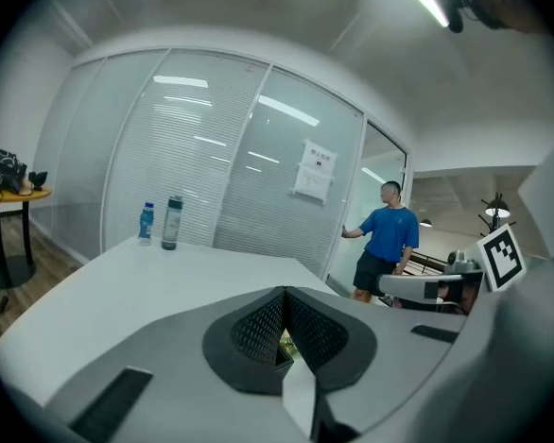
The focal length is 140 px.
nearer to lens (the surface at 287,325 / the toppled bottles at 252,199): No toppled bottles in this image
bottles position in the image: 171,221
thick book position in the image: Thick book not found
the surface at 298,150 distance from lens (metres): 1.110
